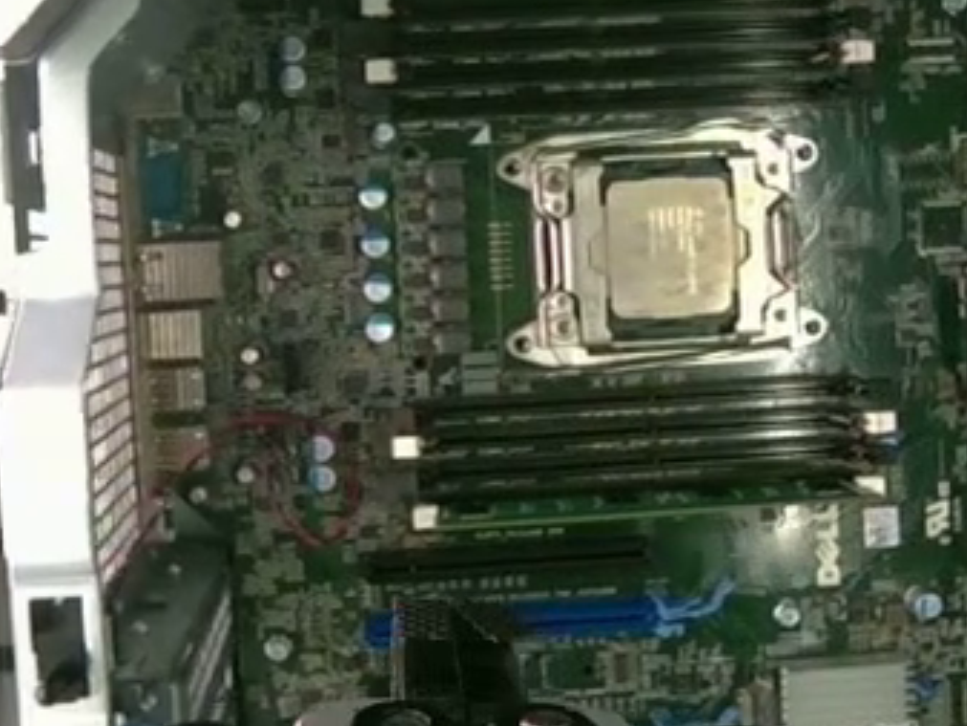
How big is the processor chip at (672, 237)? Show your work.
Real size ≈ 4.4 cm
Endpoints: (672, 176), (672, 317)
Size in pixels = 317 - 176 = 141 px
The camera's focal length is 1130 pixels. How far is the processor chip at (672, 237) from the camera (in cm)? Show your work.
Depth = focal length × real size / size in pixels = 1130 × 4.4 / 141 = 35.3 cm
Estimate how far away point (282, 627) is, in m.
0.360
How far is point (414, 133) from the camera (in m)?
0.355
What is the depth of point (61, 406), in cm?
20.6
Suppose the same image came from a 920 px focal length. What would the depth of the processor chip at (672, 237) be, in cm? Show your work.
Depth = focal length × real size / size in pixels = 920 × 4.4 / 141 = 28.7 cm
